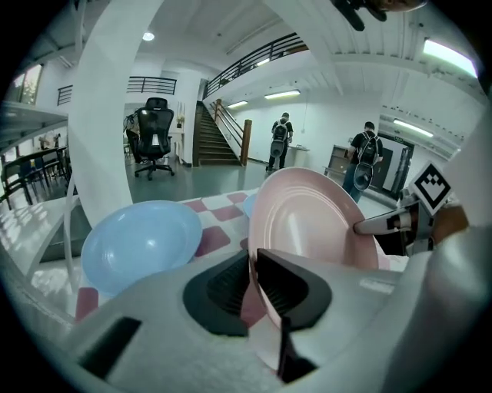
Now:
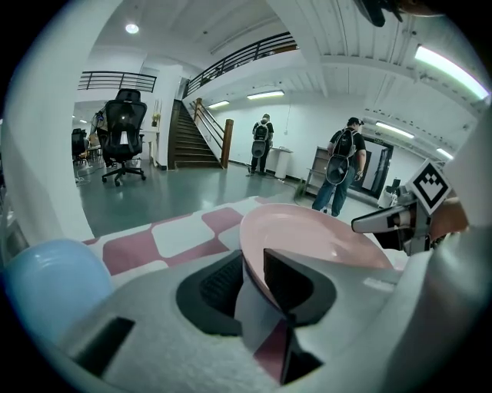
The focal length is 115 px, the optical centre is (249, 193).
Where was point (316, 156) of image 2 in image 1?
[332, 154]
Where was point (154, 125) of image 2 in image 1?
[178, 127]
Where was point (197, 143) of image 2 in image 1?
[218, 142]
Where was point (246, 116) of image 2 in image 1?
[264, 115]
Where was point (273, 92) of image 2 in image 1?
[289, 92]
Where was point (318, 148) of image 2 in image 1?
[335, 146]
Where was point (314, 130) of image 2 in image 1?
[331, 129]
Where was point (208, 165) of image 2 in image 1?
[229, 163]
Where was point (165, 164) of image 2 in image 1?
[190, 162]
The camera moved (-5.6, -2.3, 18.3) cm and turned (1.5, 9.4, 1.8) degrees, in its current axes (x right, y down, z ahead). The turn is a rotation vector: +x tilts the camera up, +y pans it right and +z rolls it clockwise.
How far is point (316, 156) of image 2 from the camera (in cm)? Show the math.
Match in image 1: (332, 154)
Lens distortion: too large to triangulate
Depth by eye ≈ 259.8 cm
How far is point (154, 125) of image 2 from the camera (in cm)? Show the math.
Match in image 1: (178, 127)
Lens distortion: too large to triangulate
Depth by eye ≈ 181.0 cm
